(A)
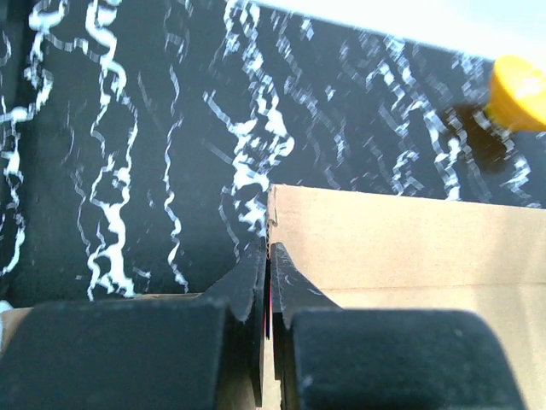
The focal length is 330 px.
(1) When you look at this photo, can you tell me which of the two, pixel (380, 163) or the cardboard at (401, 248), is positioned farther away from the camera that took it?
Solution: Pixel (380, 163)
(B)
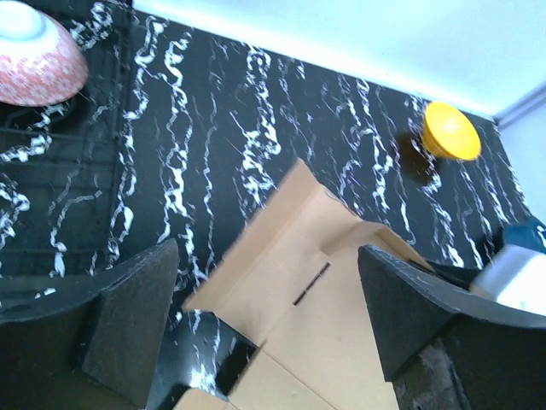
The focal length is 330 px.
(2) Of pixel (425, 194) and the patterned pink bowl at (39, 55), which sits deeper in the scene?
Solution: Pixel (425, 194)
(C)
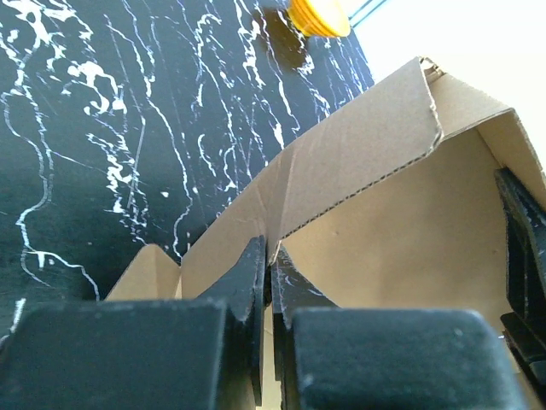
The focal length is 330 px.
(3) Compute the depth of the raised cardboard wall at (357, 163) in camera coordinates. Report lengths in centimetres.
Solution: Approx. 11.2 cm
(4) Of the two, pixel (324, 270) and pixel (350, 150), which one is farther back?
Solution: Pixel (324, 270)
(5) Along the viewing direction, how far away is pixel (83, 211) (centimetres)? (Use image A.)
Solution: Approx. 21.2 cm
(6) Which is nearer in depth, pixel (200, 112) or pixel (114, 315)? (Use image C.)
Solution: Pixel (114, 315)
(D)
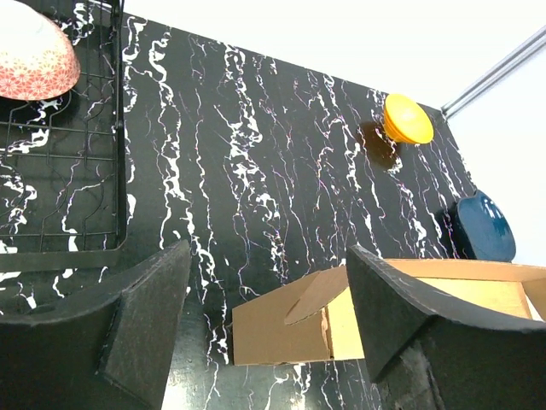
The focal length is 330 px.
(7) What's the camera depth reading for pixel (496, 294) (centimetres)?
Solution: Approx. 32.2 cm
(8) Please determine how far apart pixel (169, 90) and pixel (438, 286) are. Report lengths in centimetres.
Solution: Approx. 43.6 cm
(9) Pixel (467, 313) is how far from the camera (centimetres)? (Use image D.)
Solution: Approx. 7.2 cm
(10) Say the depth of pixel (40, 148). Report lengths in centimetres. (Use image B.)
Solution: Approx. 36.1 cm
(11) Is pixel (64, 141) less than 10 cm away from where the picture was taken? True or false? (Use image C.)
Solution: False
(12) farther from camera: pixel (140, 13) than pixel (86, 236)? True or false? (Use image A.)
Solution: True
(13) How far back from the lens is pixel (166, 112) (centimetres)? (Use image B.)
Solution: Approx. 44.4 cm
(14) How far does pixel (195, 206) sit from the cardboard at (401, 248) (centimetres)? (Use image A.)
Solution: Approx. 14.3 cm
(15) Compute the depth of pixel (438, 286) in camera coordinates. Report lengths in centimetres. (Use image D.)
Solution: Approx. 28.9 cm
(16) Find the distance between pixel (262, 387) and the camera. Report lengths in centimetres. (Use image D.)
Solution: Approx. 36.6 cm
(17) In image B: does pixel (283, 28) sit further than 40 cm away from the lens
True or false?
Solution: True
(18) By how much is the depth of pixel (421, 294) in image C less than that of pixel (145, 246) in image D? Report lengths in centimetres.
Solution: 15.8 cm
